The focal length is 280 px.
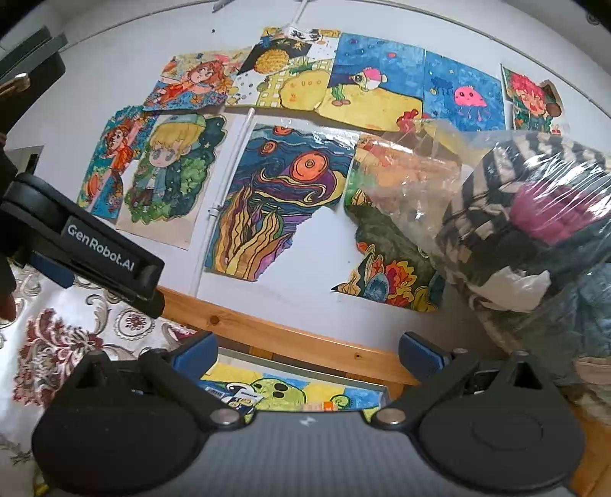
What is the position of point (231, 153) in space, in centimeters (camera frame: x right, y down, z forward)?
(-18.7, -27.3, 64.0)

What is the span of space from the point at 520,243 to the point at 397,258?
321 millimetres

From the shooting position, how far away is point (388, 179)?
1.954ft

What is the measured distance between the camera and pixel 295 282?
0.602 meters

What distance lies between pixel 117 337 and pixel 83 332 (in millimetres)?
63

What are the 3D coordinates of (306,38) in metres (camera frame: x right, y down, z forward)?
(-0.005, -0.689, 0.657)

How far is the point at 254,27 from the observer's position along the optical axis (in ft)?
2.245

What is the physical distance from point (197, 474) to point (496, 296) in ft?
1.289

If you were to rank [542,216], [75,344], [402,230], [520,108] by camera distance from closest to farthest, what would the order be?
1. [542,216]
2. [75,344]
3. [402,230]
4. [520,108]

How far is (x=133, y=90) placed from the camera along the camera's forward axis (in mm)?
707

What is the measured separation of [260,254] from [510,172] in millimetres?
503

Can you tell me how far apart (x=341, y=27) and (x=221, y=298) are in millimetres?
889

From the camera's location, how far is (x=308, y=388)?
48.6 centimetres

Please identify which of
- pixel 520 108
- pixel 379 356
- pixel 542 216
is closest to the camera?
pixel 542 216

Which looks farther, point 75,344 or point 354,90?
point 354,90

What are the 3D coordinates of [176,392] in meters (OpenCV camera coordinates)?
(-0.035, 0.033, 0.063)

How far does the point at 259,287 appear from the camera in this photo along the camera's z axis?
60.8 cm

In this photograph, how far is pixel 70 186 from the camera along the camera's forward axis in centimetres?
69.7

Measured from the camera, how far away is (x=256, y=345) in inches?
20.76

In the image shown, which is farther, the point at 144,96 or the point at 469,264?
the point at 144,96

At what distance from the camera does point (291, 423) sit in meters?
0.054

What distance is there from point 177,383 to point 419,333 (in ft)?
1.914

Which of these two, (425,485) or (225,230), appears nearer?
(425,485)
